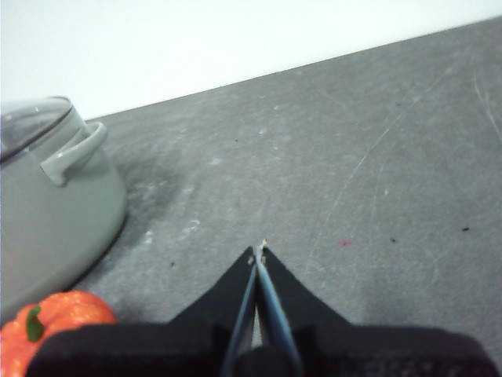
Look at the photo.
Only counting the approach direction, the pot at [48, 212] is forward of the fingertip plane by 6.1 inches.
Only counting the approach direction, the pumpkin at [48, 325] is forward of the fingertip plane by 2.8 inches.
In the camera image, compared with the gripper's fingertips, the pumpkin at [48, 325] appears lower.
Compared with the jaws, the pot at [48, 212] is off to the left.
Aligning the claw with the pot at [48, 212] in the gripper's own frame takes 6.8 inches to the left and 2.1 inches down.
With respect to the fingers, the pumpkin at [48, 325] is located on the left.
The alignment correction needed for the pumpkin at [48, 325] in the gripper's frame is 5.4 inches to the left and 3.8 inches down.
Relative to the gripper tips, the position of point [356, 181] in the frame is higher.
